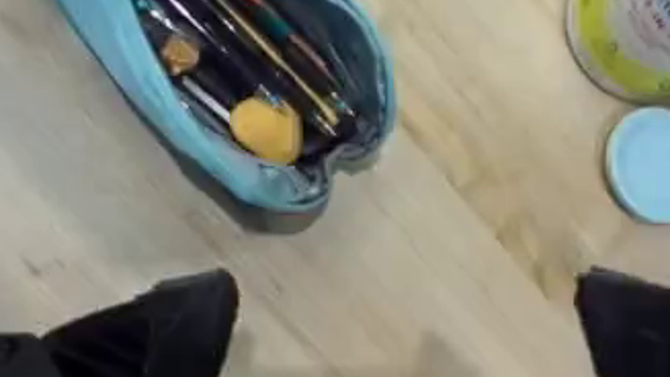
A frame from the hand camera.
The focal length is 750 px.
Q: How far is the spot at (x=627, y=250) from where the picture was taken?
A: 0.487 m.
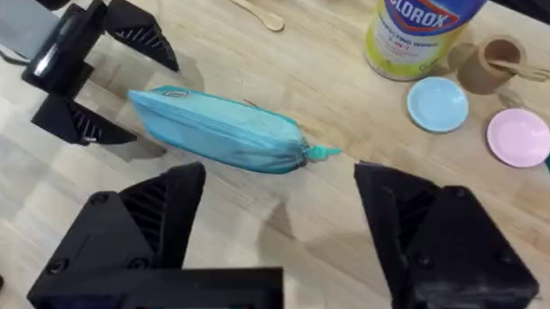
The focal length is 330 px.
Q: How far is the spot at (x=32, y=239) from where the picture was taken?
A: 0.459 m.
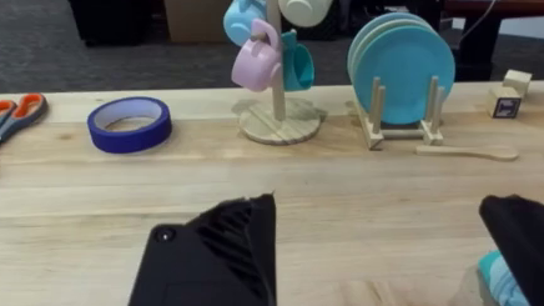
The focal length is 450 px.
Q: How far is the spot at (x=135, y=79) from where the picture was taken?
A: 2.801 m.
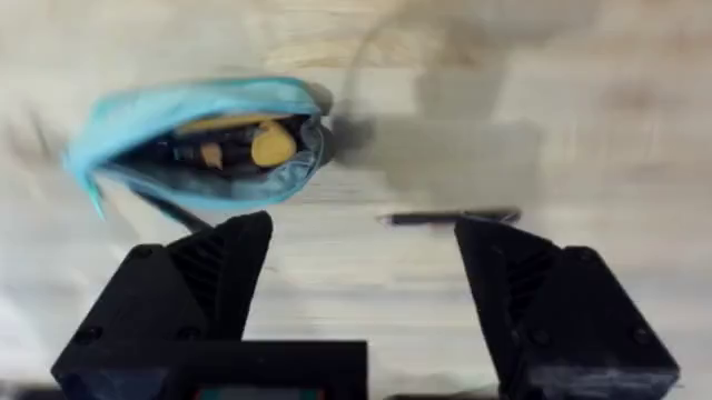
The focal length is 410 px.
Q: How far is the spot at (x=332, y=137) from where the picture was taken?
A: 0.402 m.
